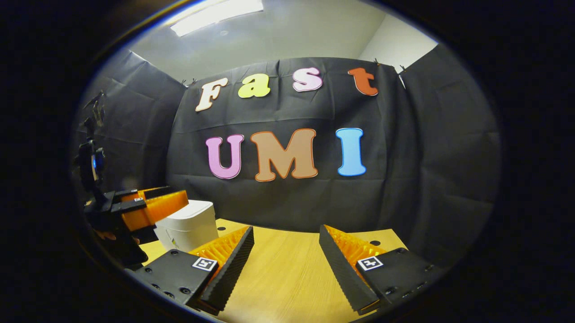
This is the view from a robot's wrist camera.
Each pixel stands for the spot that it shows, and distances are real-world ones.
distance from the spot at (317, 139) to the spot at (242, 106) is roughly 52.9cm
Measured point to point, the spot at (276, 169) and the spot at (190, 143) are 64.7cm apart.
Ranking the spot at (242, 106) and the spot at (342, 224) by depth, the farther comes out as the spot at (242, 106).
